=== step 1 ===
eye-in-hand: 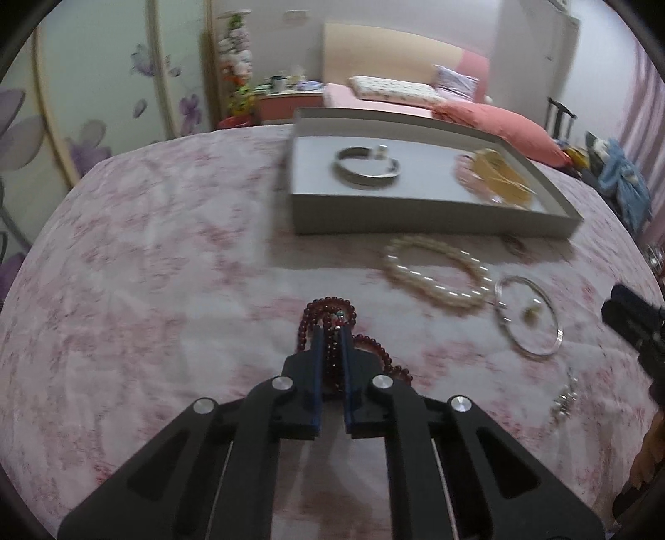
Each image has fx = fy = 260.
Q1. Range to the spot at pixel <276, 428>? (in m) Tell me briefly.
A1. 0.061 m.

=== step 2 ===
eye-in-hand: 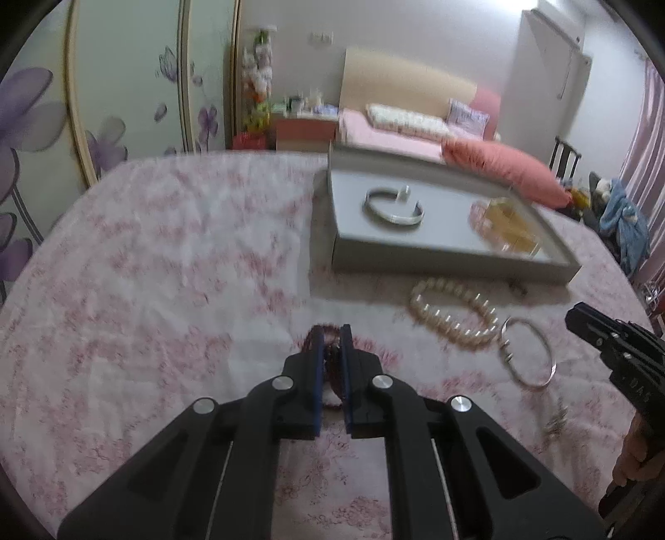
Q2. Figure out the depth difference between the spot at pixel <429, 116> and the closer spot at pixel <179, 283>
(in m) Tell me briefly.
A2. Estimated 1.590 m.

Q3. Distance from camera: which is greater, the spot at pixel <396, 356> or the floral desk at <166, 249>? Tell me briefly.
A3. The floral desk at <166, 249> is farther.

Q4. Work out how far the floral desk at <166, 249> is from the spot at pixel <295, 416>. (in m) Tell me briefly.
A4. Best guess: 0.195 m.

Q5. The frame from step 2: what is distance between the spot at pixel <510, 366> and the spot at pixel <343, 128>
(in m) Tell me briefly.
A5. They're about 1.695 m apart.

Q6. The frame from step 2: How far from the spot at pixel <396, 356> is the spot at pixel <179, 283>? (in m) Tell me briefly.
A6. ~0.166 m

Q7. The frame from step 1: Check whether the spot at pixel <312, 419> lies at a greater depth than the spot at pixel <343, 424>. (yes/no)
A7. no

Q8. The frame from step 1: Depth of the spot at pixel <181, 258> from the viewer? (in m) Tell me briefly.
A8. 0.161 m, roughly.

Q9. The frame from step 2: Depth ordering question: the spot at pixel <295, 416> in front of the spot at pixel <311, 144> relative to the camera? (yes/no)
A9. yes

